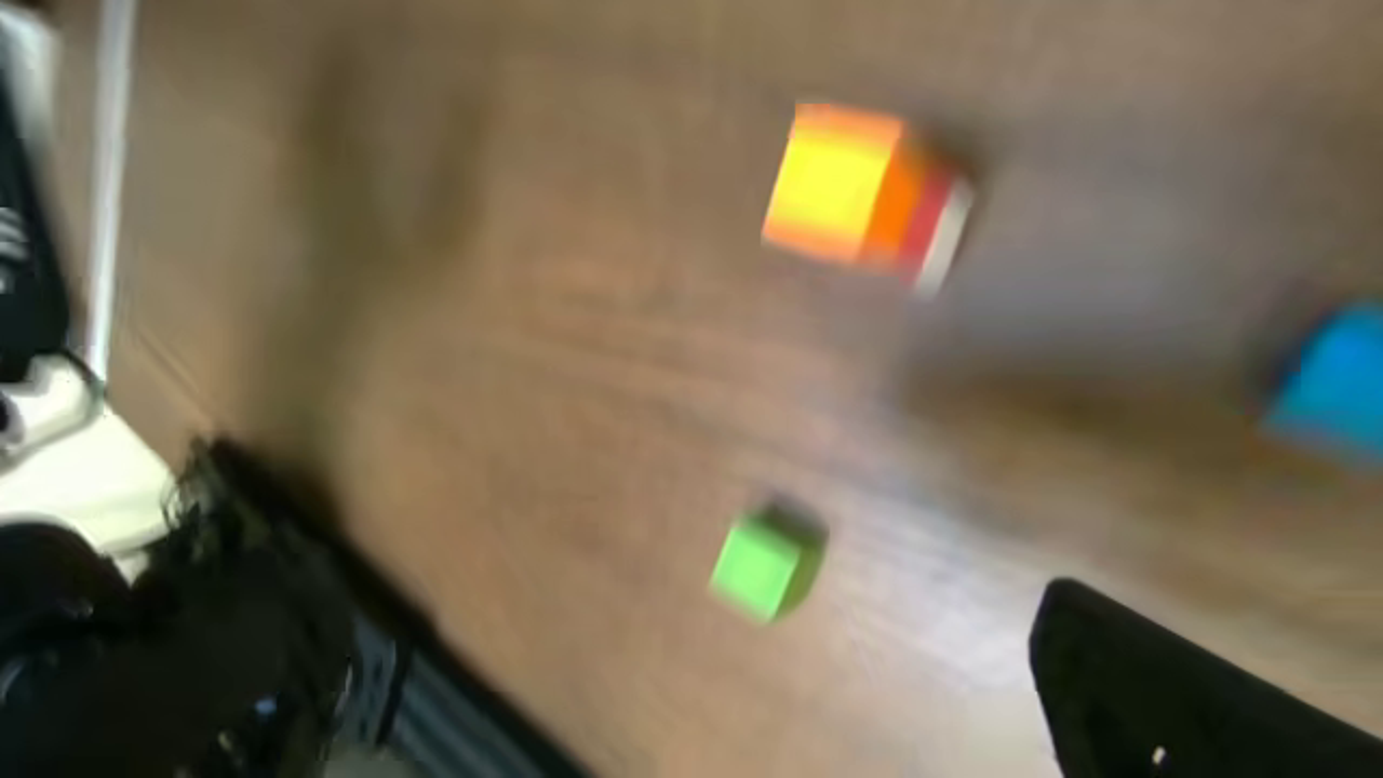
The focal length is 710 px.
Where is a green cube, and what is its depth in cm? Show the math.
Pixel: (761, 565)
Edge pixels: (726, 536), (813, 580)
Apparent size = √((813 − 726)² + (580 − 536)²) = 97 px
True size ≈ 3.3 cm
Depth = focal length × true size / apparent size = 710 × 3.3 / 97 = 24.2 cm
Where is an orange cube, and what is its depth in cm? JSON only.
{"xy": [833, 184], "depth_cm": 16.7}
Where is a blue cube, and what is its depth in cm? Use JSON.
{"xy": [1336, 379], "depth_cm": 15.3}
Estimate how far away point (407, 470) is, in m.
0.366
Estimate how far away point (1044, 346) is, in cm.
20.7
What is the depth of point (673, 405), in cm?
27.7
